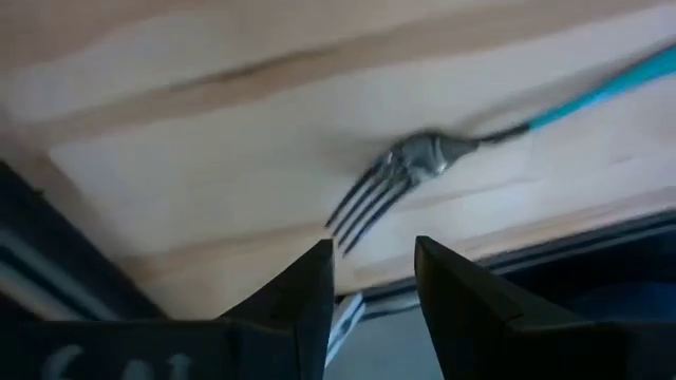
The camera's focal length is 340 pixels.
How much distance separates the camera from the fork seen at (407, 169)?
(A) 3.4 centimeters (B) 7.4 centimeters (C) 34.6 centimeters (D) 16.0 centimeters
D
How far is the fork seen at (407, 169) from the tool's pointing line, up or down, in the wrist camera image? (in centimeters)
Up: 1.1 centimeters.
The fork seen at (407, 169) right of the gripper?
(A) No (B) Yes
B
